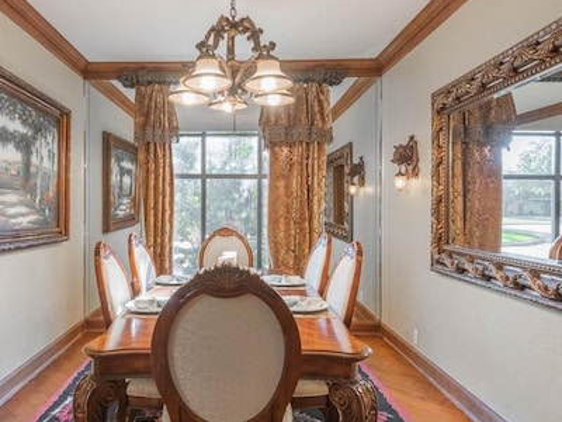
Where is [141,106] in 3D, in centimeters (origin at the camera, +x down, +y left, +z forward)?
(-100, 135, 378)

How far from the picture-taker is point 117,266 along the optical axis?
2316 mm

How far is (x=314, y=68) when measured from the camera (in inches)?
154

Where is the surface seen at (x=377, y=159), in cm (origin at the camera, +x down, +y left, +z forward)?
(-50, -91, 420)

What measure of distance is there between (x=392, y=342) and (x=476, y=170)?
5.99ft

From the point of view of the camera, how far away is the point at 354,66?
3995mm

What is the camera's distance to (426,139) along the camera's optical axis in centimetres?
320

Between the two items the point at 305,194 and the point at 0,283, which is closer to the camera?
the point at 0,283

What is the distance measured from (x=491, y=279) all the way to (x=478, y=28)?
143cm

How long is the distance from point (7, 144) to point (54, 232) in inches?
35.9

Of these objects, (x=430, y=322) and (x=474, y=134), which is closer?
(x=474, y=134)

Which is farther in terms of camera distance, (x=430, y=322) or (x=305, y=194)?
(x=305, y=194)

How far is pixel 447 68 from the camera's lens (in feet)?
9.51

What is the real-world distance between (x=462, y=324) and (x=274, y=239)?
1.78m

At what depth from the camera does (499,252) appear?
2349mm

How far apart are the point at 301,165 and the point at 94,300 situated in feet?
8.20

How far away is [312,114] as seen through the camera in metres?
3.91

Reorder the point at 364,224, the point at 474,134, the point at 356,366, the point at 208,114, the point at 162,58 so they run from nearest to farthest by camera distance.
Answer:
1. the point at 356,366
2. the point at 474,134
3. the point at 162,58
4. the point at 364,224
5. the point at 208,114

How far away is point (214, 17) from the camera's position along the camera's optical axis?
2.94m

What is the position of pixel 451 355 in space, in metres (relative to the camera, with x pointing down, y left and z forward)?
(0.93, -1.08, 2.85)

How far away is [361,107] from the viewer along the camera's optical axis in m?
4.71

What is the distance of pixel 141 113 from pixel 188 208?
2.55 meters

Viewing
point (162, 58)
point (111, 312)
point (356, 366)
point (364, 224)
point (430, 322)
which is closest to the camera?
point (356, 366)
